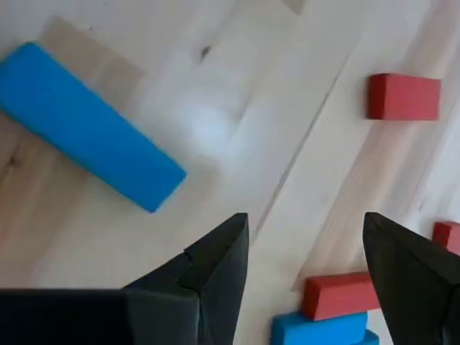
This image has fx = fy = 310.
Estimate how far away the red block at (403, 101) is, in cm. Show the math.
True size ≈ 2.9 cm
Endpoints: (403, 120), (404, 76)
Apparent size = √((404 - 403)² + (120 - 76)²) = 44 px
Depth = focal length × true size / apparent size = 310 × 2.9 / 44 = 20.4 cm
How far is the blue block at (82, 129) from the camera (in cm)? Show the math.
True size ≈ 2.4 cm
Endpoints: (63, 152), (105, 102)
Apparent size = √((105 - 63)² + (152 - 102)²) = 65 px
Depth = focal length × true size / apparent size = 310 × 2.4 / 65 = 11.4 cm
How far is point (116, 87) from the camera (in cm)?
13.5
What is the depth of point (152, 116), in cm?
14.4
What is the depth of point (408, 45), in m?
0.23
